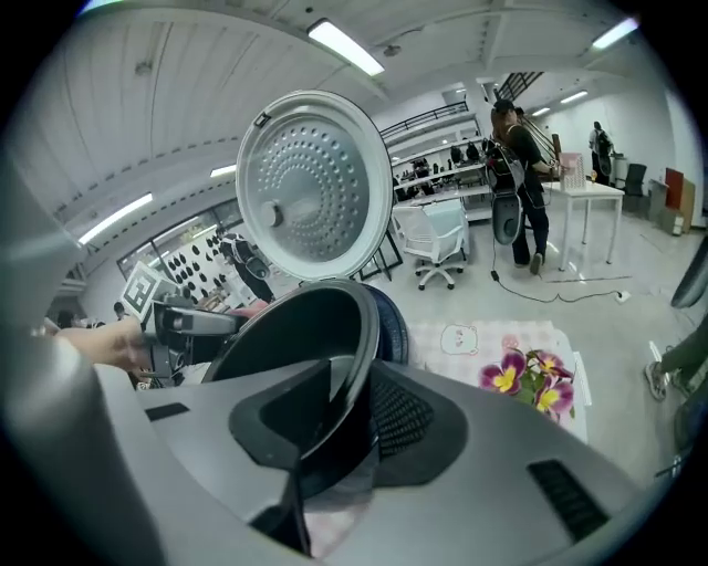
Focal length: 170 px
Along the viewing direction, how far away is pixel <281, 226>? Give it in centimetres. 25.7
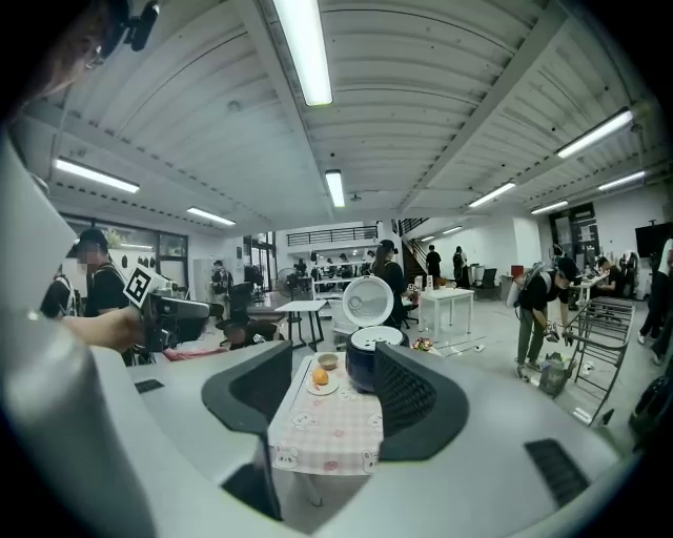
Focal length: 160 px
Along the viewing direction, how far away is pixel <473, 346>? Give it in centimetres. 180.8
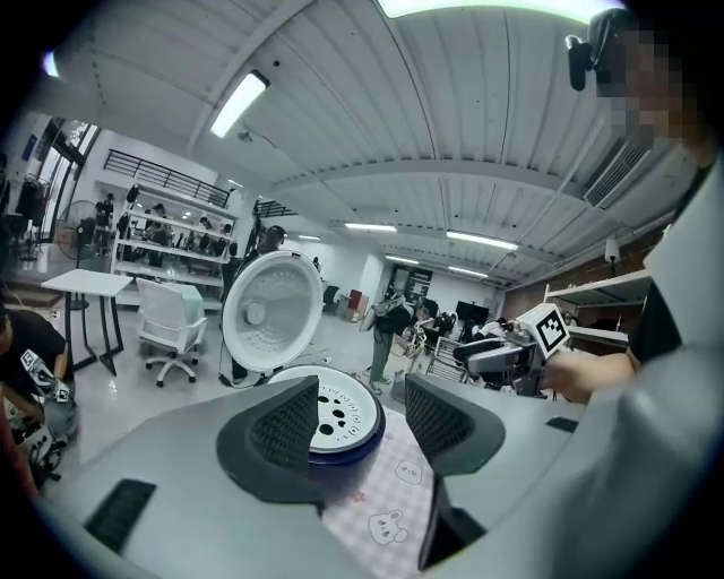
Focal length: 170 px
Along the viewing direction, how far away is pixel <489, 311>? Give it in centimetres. 422.6
